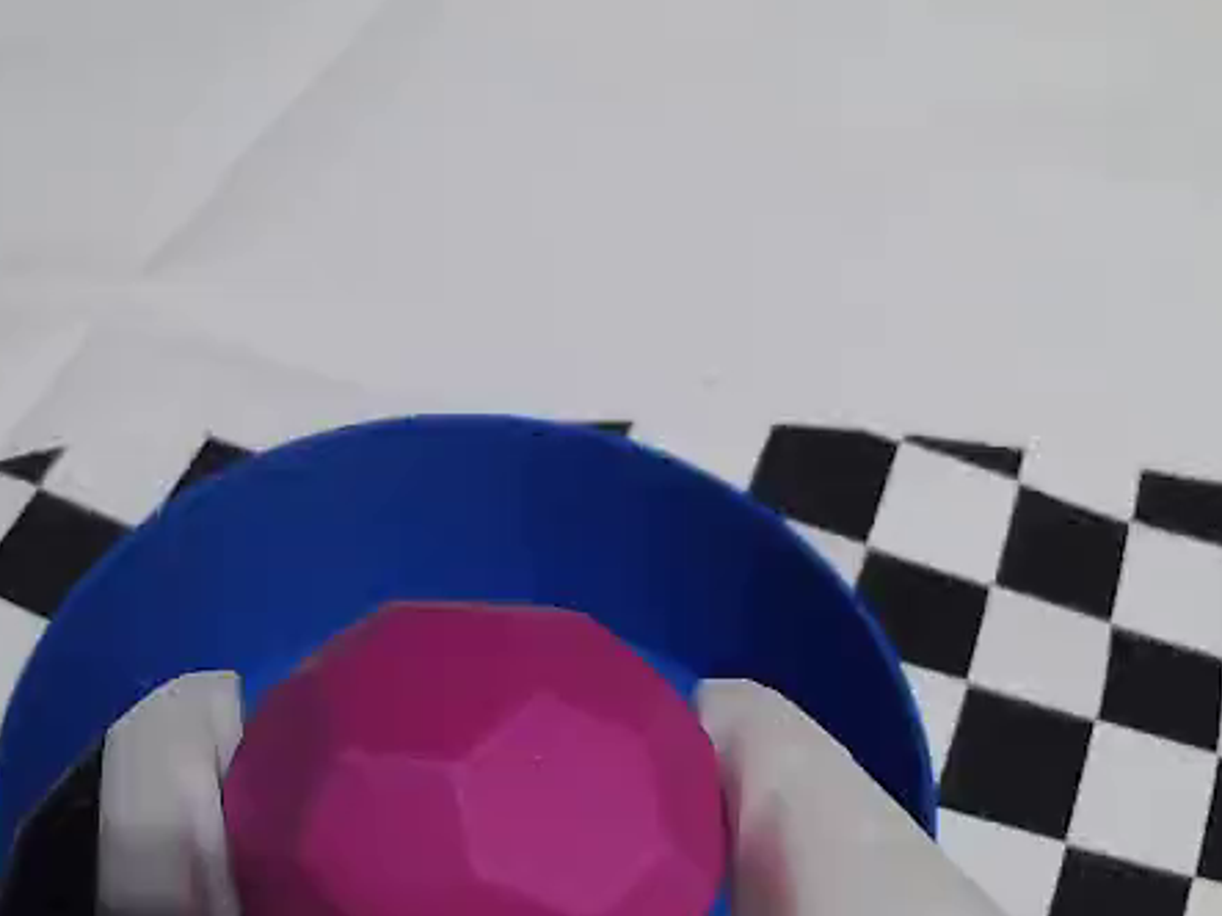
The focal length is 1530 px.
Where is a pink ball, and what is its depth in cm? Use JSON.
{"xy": [478, 823], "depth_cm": 9.5}
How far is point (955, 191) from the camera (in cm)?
27.2
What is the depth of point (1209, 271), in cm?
25.9
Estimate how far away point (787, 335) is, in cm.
24.8
